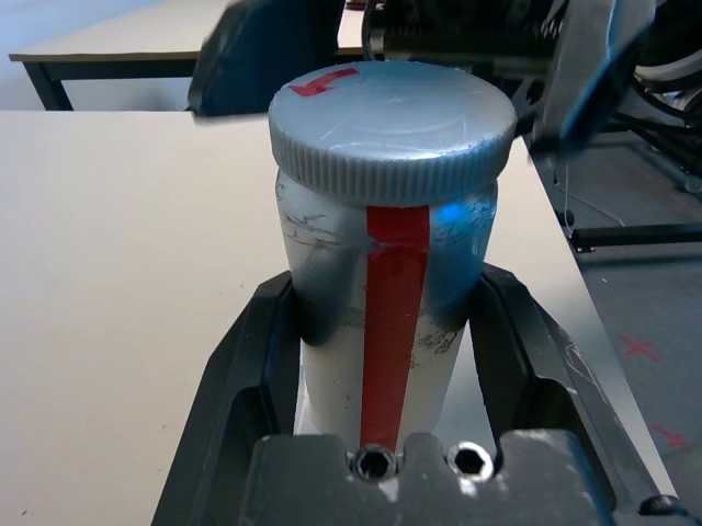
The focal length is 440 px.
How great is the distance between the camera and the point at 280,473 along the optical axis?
0.199 feet

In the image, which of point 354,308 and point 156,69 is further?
point 156,69

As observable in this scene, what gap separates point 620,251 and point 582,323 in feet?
4.59

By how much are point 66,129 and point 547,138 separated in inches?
26.74

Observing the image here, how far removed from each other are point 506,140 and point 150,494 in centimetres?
23.3

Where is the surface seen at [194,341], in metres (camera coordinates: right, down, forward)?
(-0.109, 0.052, 0.296)

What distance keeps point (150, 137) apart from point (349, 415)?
0.56 m

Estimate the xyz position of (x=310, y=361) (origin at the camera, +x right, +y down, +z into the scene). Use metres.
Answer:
(-0.012, 0.028, 0.125)

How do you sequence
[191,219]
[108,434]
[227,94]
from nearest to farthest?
[227,94]
[108,434]
[191,219]

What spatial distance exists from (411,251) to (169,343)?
25.5 centimetres

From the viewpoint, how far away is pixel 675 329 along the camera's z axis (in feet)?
3.97

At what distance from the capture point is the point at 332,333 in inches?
4.19

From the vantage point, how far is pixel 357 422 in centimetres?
12.6

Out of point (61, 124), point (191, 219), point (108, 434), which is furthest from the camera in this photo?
point (61, 124)

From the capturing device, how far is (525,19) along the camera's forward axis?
0.459ft

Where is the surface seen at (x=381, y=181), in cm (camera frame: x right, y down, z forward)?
(0.5, -1.5, 7.5)

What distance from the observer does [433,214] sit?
0.267ft

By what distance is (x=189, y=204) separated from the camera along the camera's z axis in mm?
437

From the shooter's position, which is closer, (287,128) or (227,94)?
(287,128)

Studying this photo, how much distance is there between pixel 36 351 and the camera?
0.928 feet

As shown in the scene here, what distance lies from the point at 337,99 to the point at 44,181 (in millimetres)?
506

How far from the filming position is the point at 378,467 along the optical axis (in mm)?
65

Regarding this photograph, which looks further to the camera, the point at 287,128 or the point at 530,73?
the point at 530,73
